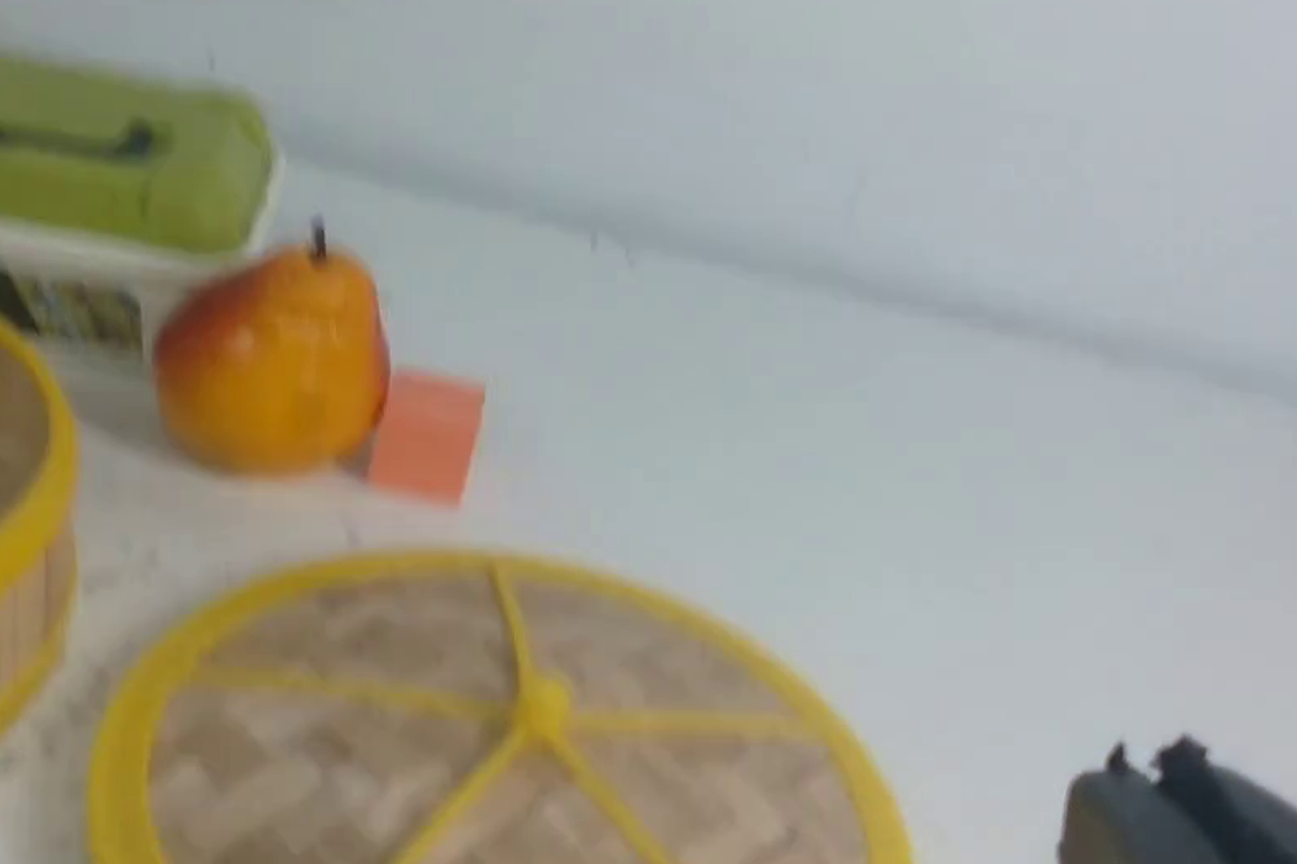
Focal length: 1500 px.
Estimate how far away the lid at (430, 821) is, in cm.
40.5
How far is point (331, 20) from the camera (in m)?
0.748
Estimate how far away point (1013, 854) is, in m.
0.451
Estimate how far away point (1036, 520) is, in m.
0.625
